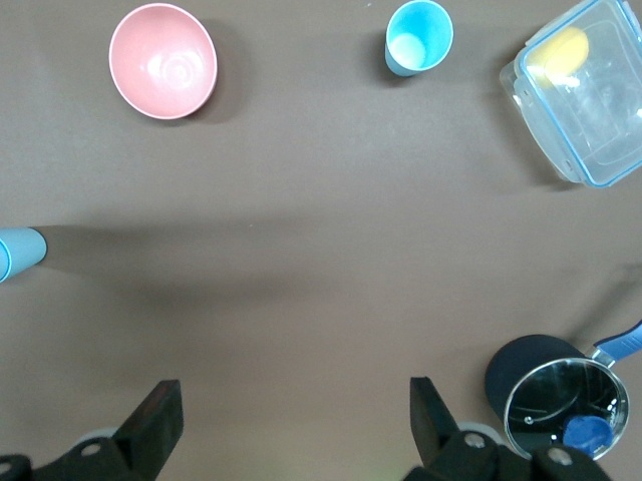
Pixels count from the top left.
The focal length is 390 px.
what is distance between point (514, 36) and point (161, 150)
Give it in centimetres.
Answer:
~50.7 centimeters
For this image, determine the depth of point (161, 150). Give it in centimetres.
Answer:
~54.9 centimeters
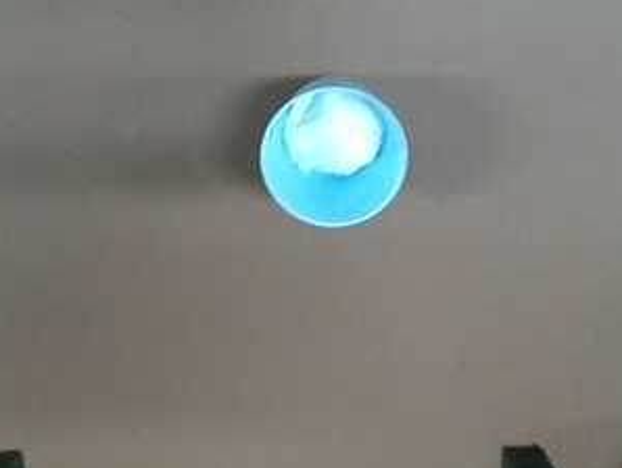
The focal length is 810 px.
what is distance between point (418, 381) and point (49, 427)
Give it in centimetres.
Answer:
~26.3 centimeters
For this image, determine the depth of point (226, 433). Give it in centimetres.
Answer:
~58.5 centimeters
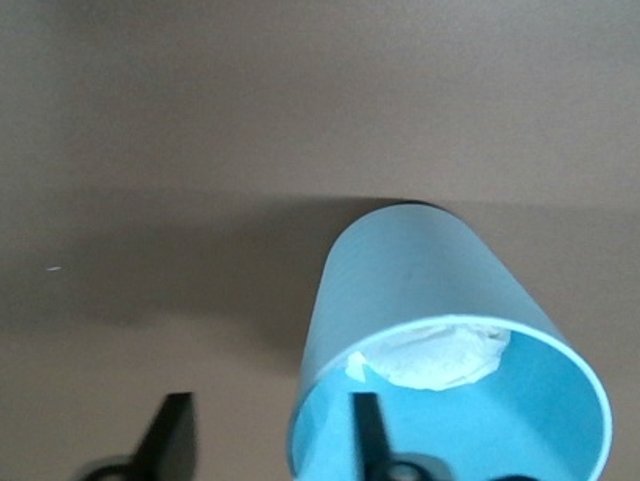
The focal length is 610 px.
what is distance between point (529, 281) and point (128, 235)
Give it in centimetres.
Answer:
~14.2 centimeters
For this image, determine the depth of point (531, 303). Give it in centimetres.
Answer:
~15.6 centimeters
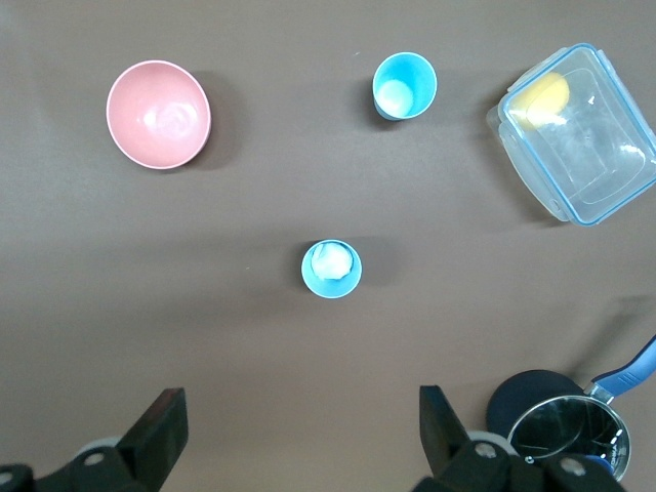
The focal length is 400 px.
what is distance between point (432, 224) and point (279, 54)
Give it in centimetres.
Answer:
~31.9 centimeters
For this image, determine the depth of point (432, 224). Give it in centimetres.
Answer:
~57.5 centimeters
